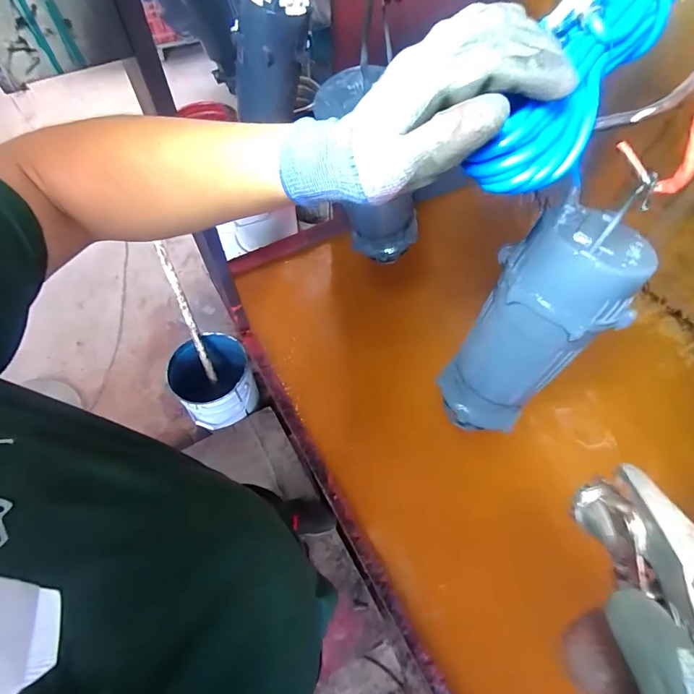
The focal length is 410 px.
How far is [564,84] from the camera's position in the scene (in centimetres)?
23.4

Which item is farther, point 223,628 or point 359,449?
point 359,449

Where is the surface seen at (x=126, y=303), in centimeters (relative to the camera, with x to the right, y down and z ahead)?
(-107.4, -21.0, 200.4)

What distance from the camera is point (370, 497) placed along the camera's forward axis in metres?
1.280

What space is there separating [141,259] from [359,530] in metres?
1.772

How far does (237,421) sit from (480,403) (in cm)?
117.9

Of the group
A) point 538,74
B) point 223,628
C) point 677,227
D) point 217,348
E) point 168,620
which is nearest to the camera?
point 538,74

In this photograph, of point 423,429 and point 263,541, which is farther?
point 423,429

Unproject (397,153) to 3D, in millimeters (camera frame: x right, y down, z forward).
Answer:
(32, -120, 256)

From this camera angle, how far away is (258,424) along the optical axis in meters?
1.614

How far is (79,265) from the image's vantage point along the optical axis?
2.025 m

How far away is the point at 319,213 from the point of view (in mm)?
1761

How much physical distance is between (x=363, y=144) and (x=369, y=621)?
4.684 feet

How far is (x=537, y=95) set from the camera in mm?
240

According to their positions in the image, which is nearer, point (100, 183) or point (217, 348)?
point (100, 183)

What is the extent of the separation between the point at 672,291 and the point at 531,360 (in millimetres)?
954

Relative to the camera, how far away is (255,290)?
1.531 m

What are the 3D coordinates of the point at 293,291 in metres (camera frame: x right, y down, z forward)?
(-0.204, -0.209, 1.554)

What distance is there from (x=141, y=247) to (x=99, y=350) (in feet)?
1.936

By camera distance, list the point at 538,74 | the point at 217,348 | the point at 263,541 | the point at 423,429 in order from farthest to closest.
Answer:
the point at 217,348, the point at 423,429, the point at 263,541, the point at 538,74

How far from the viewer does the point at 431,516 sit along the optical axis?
1195mm

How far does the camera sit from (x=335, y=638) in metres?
1.271

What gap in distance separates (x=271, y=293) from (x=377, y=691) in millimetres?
1385
